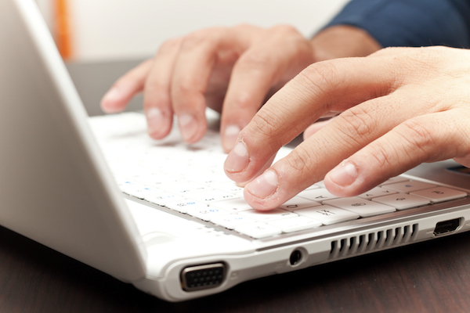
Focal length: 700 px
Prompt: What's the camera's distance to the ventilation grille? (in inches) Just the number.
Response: 10.9

